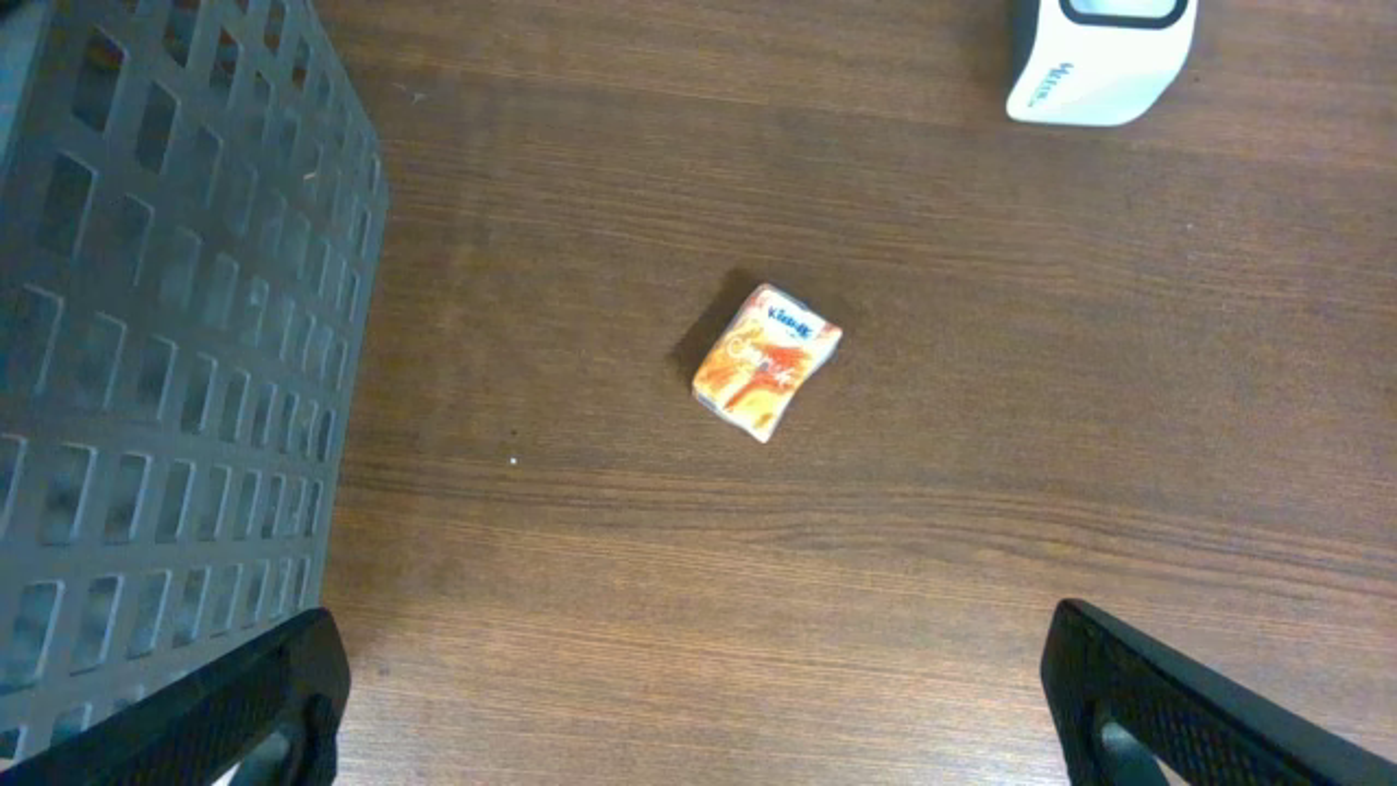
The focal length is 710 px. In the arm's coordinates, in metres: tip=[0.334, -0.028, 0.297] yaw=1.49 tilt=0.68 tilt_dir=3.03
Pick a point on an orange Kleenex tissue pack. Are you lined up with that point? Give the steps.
Orange Kleenex tissue pack: pixel (778, 341)
Going straight down, the gripper lands at: (683, 577)
Gap right in the image ≈ 0.051 m
Gap up in the image ≈ 0.130 m
Image right, in the arm's axes = (cos(yaw), sin(yaw)) = (cos(1.49), sin(1.49)) = (0.081, 0.997)
Image up, in the arm's axes = (-sin(yaw), cos(yaw)) = (-0.997, 0.081)
Move = gap right * image right + gap up * image up = 0.051 * (0.081, 0.997) + 0.130 * (-0.997, 0.081) = (-0.125, 0.061) m
Goal = tip + move = (0.334, -0.028) + (-0.125, 0.061) = (0.209, 0.033) m
Length of the move = sqrt((-0.125)^2 + 0.061^2) = 0.139 m
Lined up (within 0.02 m)? 0.139 >= 0.02, so no
